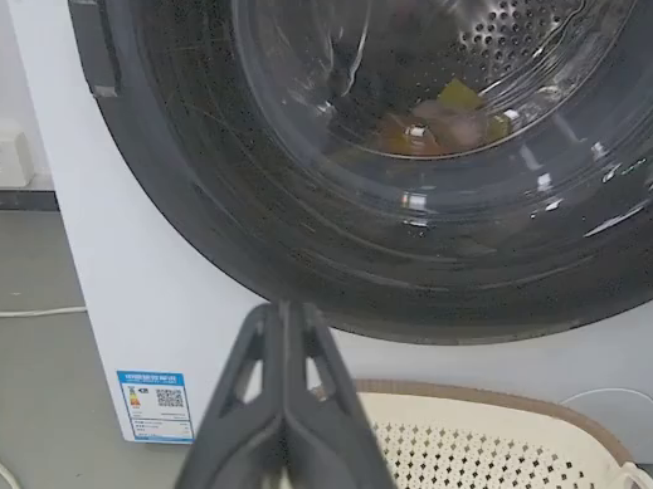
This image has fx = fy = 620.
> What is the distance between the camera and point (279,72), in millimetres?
About 459 mm.
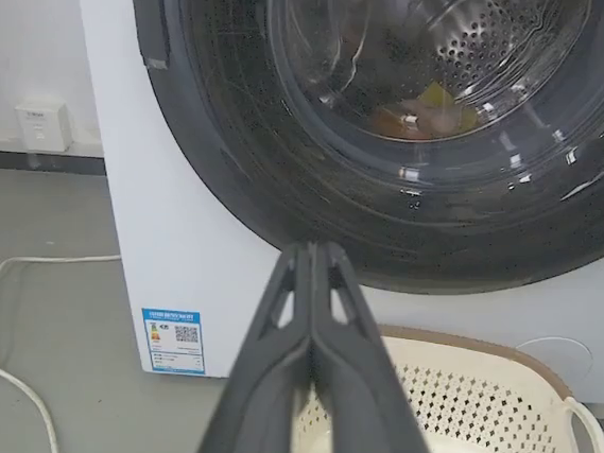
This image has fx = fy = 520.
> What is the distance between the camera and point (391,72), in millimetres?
About 475 mm.
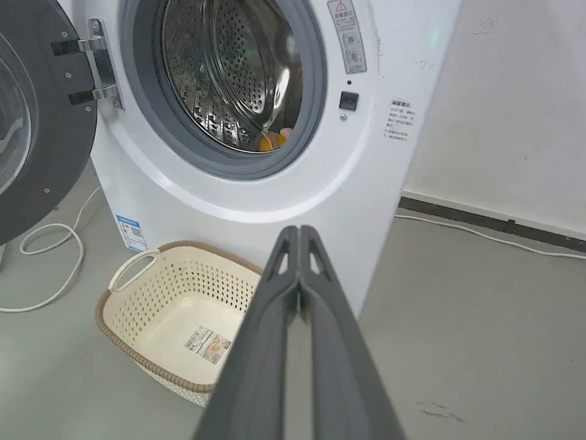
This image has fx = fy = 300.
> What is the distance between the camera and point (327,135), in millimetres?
About 423 mm.
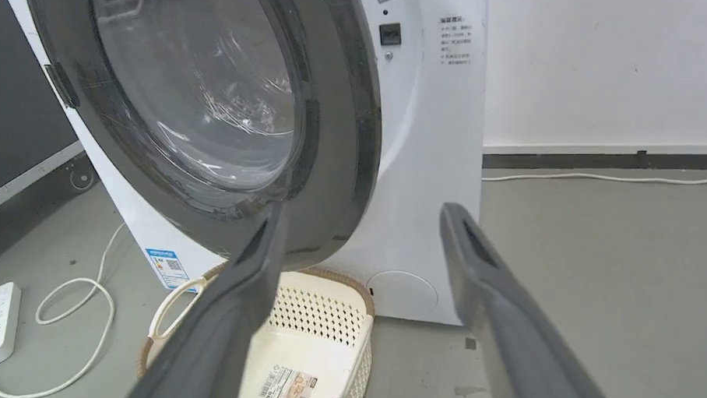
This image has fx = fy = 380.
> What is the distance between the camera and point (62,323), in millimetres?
About 788 mm.
